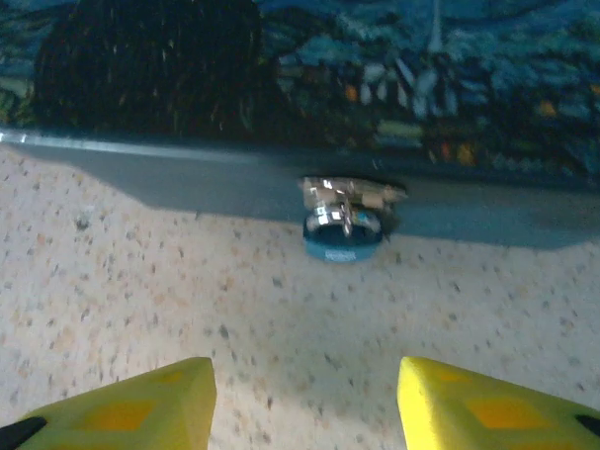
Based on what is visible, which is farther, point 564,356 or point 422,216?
point 564,356

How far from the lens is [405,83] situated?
73mm

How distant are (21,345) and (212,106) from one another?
13.3 centimetres

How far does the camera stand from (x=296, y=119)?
74mm

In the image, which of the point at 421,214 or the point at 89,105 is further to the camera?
the point at 421,214

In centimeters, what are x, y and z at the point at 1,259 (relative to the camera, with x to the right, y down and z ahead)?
(-11.9, 1.4, 15.2)

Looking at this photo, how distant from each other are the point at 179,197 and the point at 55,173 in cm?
7.1

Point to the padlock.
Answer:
(343,227)

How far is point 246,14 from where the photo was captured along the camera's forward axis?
79mm

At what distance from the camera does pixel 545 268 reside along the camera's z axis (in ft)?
0.448

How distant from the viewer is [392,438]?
0.129 metres

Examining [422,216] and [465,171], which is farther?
[422,216]

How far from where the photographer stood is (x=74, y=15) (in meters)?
0.082

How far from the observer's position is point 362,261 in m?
0.142

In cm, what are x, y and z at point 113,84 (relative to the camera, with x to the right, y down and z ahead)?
(-3.8, -2.8, 7.8)

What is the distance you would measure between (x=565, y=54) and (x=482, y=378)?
6.4 centimetres

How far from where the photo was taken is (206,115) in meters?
0.075

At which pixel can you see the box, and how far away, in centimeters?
(230, 181), 9.2 centimeters

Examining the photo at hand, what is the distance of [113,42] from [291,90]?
0.039m
